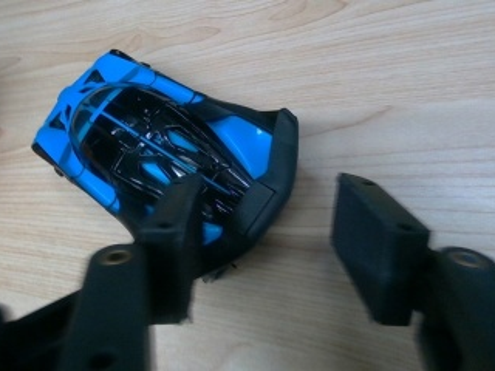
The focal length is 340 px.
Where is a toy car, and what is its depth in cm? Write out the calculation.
Pixel: (135, 132)
Edge pixels: (127, 227), (203, 94)
Apparent size = √((203 − 127)² + (227 − 94)²) = 153 px
Physical size ≈ 5.5 cm
Distance = focal length × physical size ÷ apparent size = 340 × 5.5 ÷ 153 = 12.2 cm
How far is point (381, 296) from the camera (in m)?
0.074
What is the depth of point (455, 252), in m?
0.069
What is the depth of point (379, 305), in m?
0.075
